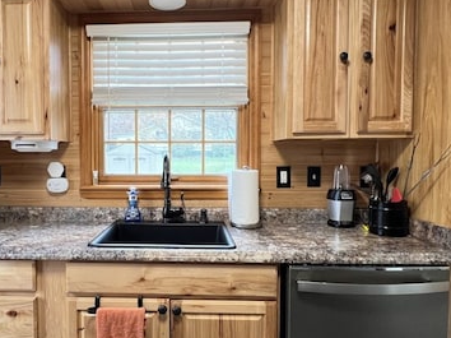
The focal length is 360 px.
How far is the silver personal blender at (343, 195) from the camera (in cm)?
195.5
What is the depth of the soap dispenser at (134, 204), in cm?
209.8
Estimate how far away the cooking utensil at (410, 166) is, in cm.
180.6
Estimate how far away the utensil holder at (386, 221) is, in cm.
173.4
